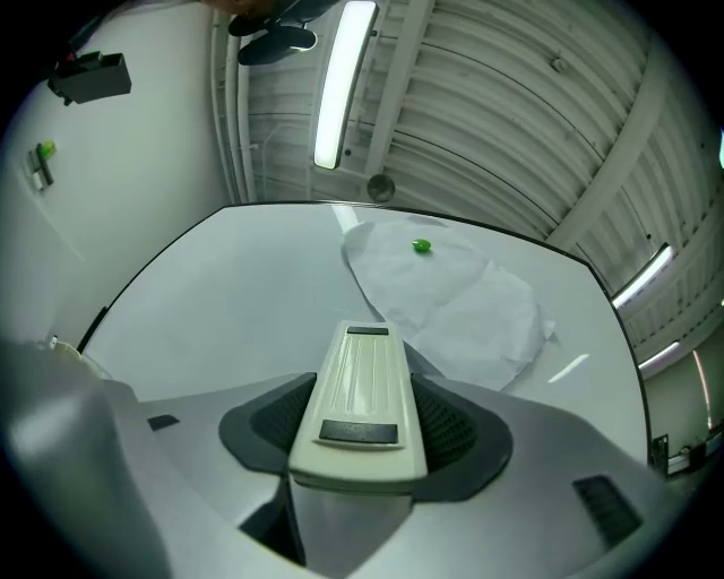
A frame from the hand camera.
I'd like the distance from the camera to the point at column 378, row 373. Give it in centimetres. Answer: 10.2 centimetres
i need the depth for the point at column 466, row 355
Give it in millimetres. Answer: 133 millimetres
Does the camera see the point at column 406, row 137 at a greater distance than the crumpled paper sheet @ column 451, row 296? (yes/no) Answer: yes
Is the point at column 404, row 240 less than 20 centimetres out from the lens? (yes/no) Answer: no
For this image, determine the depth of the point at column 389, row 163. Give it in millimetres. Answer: 1233 millimetres
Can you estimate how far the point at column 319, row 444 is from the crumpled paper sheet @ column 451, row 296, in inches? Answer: 7.3 inches
